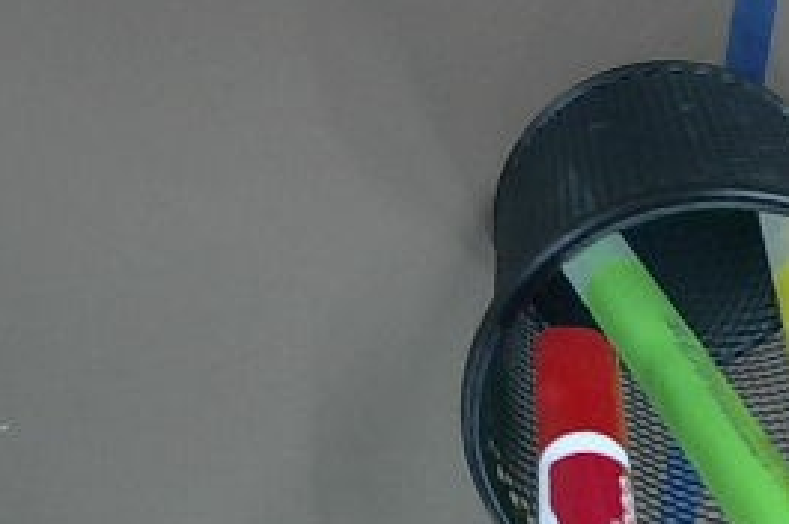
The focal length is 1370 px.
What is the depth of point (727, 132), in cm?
28.1
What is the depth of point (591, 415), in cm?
22.3
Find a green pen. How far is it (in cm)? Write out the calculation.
Location: (724, 442)
Edge pixels: (700, 474), (765, 431)
Size in the image = sqrt((765 - 700)^2 + (474 - 431)^2) = 78 px
True size ≈ 1.5 cm
Depth = focal length * true size / size in the image = 1370 * 1.5 / 78 = 26.3 cm
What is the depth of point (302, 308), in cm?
34.6
